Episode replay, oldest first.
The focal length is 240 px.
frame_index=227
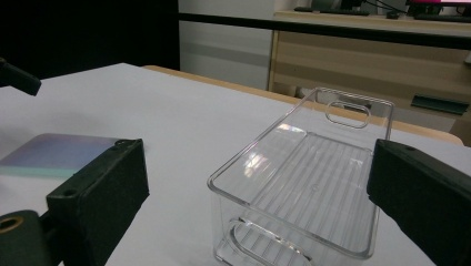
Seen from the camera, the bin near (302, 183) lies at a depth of 266 millimetres.
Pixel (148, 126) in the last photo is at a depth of 372 millimetres.
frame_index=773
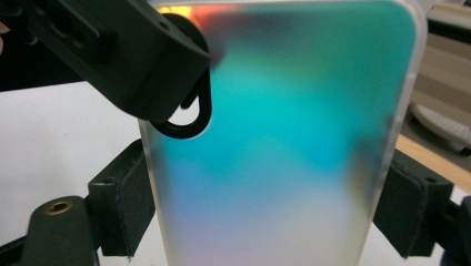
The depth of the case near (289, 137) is 65 millimetres.
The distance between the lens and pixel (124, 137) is 304 millimetres.
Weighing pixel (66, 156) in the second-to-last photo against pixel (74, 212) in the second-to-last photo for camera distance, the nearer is pixel (74, 212) in the second-to-last photo.
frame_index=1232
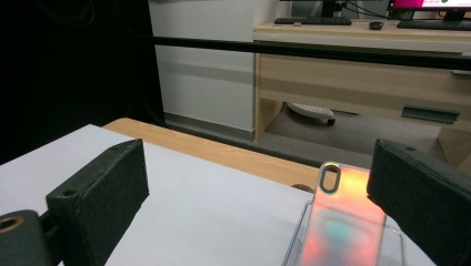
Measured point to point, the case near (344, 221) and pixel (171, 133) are 466 millimetres apart.
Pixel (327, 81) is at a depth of 1316 millimetres.
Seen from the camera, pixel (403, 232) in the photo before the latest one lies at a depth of 72 millimetres.
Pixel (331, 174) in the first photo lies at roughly 281 millimetres from the camera.
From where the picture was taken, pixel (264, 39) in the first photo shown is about 1508 millimetres away.
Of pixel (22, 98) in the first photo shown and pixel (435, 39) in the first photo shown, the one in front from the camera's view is pixel (22, 98) in the first photo shown.
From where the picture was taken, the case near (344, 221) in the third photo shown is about 258 millimetres away.
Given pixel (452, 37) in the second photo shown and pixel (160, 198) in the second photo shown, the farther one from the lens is pixel (452, 37) in the second photo shown.
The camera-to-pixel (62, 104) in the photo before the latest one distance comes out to 338 millimetres.
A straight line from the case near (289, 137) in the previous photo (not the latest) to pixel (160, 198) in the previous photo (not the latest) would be 45 millimetres long.
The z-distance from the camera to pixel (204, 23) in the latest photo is 1442 millimetres.
